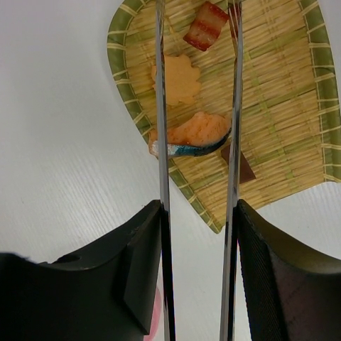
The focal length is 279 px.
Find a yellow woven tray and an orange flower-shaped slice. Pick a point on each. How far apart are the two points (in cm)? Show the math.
Yellow woven tray: at (285, 106), depth ≈ 24.4 cm
Orange flower-shaped slice: at (176, 78), depth ≈ 23.0 cm
Gap across the image ≈ 9.7 cm
Depth gap = 24.4 - 23.0 = 1.4 cm
Straight-line distance = √(gap across the image² + depth gap²) = √(9.7² + 1.4²) = 9.8 cm
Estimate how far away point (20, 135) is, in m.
0.263
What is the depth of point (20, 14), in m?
0.240
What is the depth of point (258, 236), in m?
0.093
